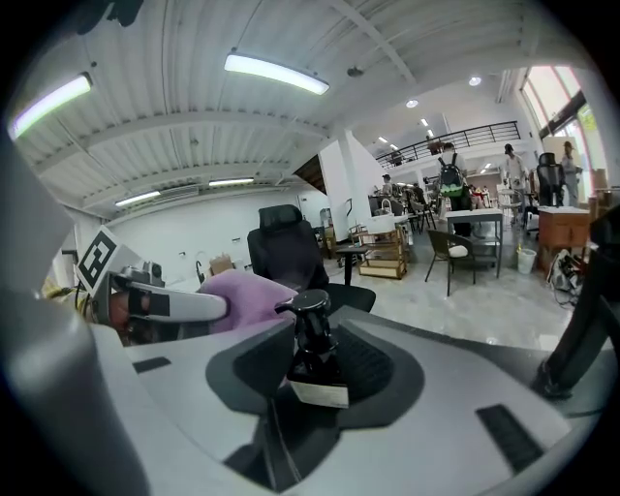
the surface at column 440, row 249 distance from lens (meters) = 1.262
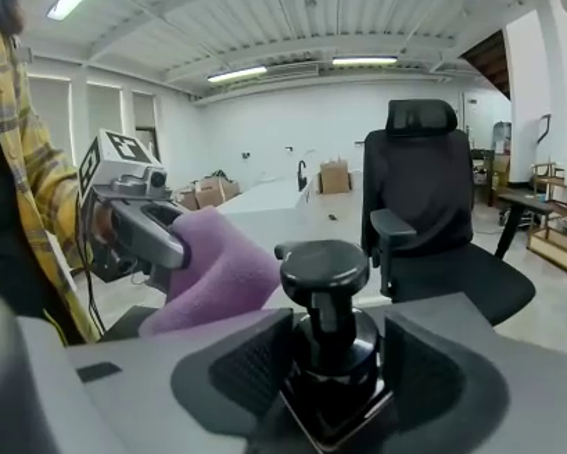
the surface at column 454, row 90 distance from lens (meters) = 3.370
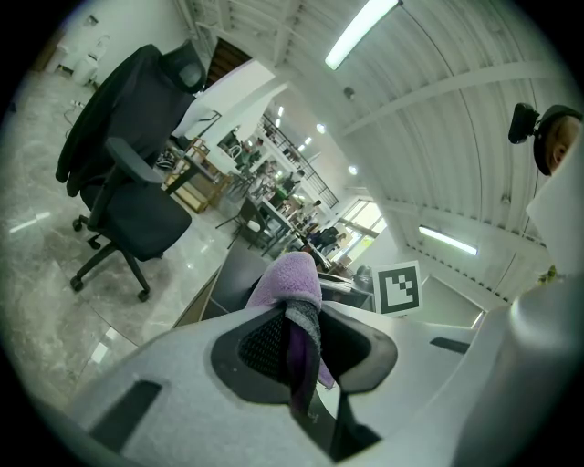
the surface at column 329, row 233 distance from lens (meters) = 3.276
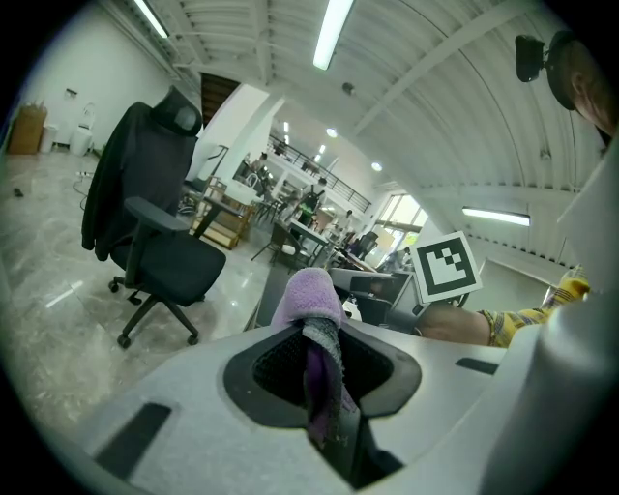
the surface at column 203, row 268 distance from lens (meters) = 0.646
